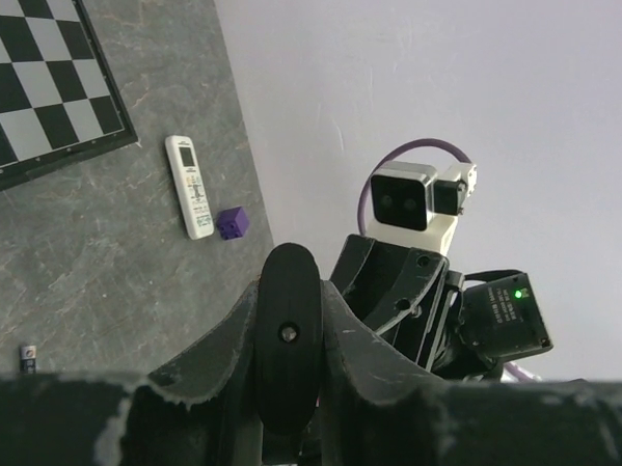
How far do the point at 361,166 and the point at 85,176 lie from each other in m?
0.525

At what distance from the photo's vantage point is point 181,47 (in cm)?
65.2

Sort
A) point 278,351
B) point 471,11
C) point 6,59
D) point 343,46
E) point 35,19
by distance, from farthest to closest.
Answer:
point 343,46 > point 471,11 > point 35,19 > point 6,59 > point 278,351

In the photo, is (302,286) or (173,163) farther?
(173,163)

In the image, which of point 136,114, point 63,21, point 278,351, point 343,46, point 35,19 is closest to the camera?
point 278,351

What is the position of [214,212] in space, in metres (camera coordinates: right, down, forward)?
(-0.142, -0.030, 0.651)

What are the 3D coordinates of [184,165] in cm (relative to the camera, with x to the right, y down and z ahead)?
(-15.9, -8.5, 55.7)

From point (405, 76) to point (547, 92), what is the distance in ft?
0.763

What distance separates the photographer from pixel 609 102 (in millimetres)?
724

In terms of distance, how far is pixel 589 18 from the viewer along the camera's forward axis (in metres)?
0.713

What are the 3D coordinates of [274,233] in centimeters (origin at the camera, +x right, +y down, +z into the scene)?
(-7.4, 0.0, 89.5)

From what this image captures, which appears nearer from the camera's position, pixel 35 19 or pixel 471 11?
pixel 35 19

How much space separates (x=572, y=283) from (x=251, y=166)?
601 mm

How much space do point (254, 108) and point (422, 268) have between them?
0.664m

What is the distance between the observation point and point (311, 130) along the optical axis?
33.43 inches

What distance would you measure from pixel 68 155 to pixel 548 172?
0.721 meters

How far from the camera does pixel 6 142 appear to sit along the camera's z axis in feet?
1.049

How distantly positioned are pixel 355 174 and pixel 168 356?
0.494m

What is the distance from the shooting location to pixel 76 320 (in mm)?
375

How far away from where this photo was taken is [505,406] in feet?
0.109

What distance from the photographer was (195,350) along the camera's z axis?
88mm

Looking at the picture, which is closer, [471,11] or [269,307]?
[269,307]

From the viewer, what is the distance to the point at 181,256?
54.7 centimetres
